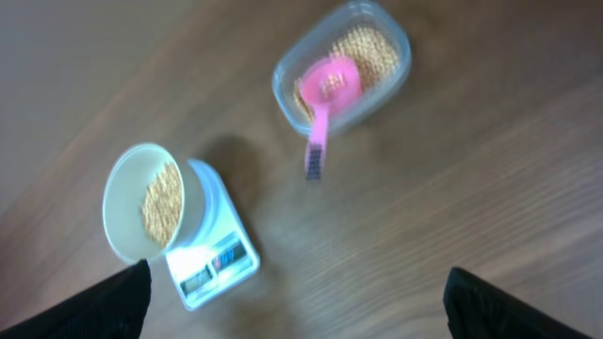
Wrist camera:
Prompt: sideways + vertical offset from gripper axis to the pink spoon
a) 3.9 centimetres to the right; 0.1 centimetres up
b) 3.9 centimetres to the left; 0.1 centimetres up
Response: a

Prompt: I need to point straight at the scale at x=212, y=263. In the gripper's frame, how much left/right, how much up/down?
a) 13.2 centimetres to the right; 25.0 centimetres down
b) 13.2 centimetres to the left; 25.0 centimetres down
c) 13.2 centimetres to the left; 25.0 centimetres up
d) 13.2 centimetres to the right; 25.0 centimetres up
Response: b

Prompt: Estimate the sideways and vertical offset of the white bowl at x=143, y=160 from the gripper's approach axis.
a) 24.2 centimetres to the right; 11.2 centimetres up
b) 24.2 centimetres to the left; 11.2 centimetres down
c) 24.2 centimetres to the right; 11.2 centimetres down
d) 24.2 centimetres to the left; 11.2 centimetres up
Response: b

